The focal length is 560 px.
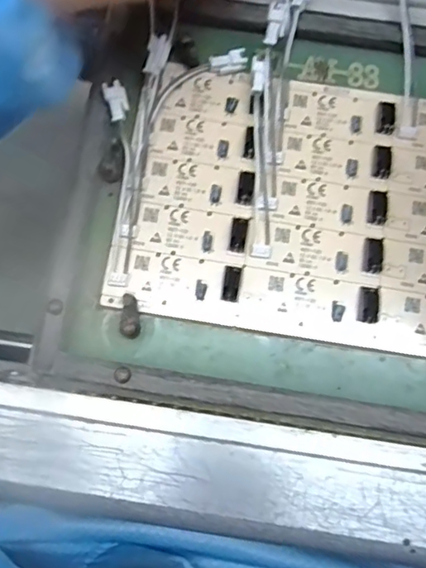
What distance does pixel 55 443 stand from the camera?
246 millimetres

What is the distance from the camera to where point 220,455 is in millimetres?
248

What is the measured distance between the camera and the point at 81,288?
0.870ft

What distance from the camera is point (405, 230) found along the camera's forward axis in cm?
27.2

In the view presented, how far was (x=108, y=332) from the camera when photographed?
0.868 feet

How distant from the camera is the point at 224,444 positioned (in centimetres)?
25.0

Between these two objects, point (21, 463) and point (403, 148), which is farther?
point (403, 148)

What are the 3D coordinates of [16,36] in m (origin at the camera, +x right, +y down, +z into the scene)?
(-0.061, -0.076, 0.166)

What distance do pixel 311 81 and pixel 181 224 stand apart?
0.339 feet

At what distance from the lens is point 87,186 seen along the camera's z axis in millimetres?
266

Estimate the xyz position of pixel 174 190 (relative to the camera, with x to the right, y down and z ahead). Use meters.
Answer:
(-0.019, -0.047, 0.274)

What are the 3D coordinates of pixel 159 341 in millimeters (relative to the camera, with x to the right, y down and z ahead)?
(-25, 27, 265)

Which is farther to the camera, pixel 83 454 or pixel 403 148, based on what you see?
pixel 403 148

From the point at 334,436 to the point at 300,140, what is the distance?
144mm

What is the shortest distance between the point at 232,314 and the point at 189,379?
0.120 ft

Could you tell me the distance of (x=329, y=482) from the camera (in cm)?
24.6

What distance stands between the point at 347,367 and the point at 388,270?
1.99 inches

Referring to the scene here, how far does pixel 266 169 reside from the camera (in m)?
0.27

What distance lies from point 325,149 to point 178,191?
0.08 meters

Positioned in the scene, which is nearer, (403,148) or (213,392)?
(213,392)

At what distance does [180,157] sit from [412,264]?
0.411 ft
